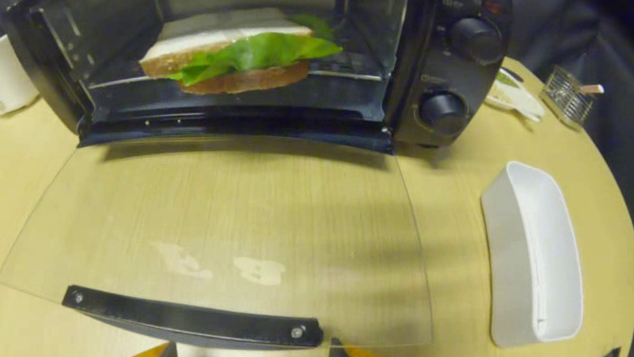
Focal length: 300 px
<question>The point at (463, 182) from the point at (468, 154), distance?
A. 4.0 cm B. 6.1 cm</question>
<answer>A.</answer>
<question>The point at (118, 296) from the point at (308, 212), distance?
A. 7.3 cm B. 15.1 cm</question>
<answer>B.</answer>
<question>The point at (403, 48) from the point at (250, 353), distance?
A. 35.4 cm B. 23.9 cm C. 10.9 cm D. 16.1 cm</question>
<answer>B.</answer>
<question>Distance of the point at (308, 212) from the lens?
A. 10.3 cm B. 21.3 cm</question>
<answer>B.</answer>
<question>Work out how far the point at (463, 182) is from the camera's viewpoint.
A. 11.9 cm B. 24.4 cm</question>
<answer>B.</answer>
